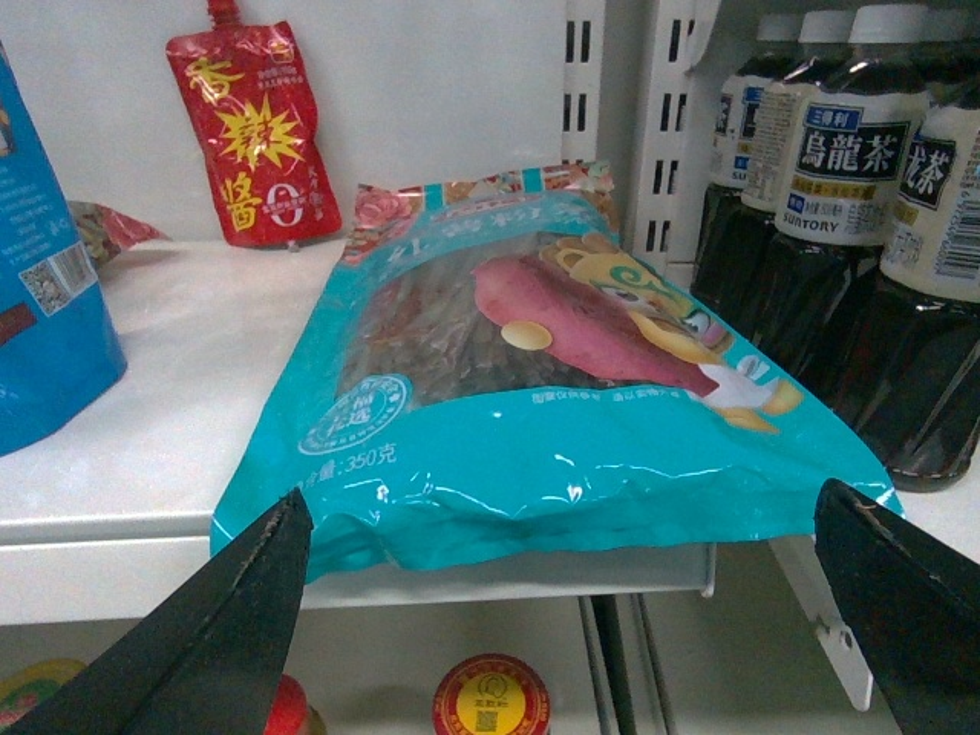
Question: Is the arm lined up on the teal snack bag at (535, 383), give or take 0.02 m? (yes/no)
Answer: No.

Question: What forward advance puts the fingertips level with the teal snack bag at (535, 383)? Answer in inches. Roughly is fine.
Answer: About 4 in.

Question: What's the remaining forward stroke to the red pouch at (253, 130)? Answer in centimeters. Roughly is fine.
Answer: The red pouch at (253, 130) is 40 cm ahead.

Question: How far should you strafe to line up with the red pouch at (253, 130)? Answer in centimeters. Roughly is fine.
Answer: Something like 19 cm left.

